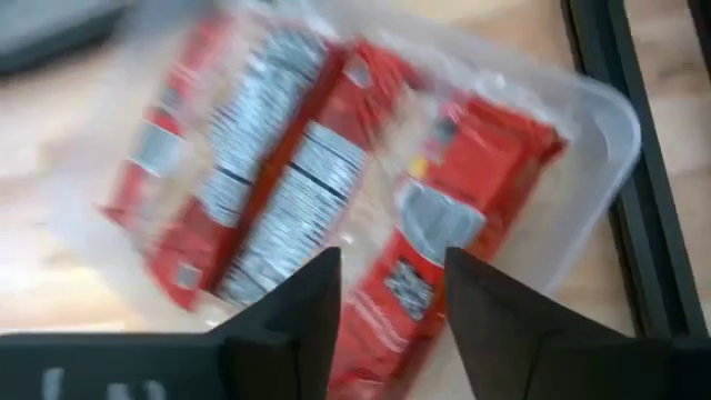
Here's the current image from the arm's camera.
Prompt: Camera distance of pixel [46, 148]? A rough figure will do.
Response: 26 cm, roughly.

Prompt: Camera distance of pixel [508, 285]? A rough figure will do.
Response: 8 cm, roughly.

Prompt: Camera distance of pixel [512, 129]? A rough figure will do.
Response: 15 cm, roughly.

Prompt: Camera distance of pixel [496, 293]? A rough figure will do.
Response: 7 cm, roughly.

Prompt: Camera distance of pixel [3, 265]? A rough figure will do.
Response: 26 cm, roughly.

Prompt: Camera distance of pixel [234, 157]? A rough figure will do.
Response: 18 cm, roughly.

